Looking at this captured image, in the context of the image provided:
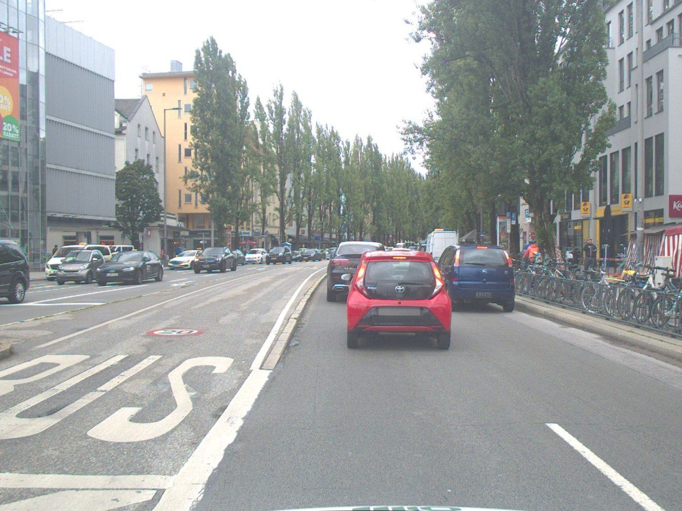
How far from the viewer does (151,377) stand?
26.6 ft

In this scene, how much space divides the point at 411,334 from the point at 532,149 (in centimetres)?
2560

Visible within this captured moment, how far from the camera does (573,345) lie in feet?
35.6

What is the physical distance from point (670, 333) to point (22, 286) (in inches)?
667

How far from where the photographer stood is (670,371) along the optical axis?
864 centimetres

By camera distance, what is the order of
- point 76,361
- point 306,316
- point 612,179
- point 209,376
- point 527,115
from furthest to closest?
point 612,179, point 527,115, point 306,316, point 76,361, point 209,376

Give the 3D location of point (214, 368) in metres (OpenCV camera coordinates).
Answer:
(-1.60, 1.37, 8.81)

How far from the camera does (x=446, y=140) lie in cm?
3720

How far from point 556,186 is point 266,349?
26401 millimetres

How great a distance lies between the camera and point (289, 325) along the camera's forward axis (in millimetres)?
12866

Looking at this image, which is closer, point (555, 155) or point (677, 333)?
point (677, 333)

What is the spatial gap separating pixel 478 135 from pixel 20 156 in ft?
104

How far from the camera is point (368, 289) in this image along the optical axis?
1045cm

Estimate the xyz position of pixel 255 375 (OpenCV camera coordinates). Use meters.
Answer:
(-1.02, 1.38, 8.35)

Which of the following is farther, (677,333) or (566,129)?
(566,129)

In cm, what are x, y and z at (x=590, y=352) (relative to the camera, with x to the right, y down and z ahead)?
(377, 140, 1025)

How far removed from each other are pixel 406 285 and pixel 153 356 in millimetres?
3735

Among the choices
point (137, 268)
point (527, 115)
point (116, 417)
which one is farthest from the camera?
point (527, 115)

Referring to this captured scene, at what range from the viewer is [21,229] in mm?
48595

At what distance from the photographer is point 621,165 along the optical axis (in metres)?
46.9

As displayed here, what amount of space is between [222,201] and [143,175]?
956 cm

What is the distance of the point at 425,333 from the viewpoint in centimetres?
1045

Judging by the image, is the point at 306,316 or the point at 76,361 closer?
the point at 76,361
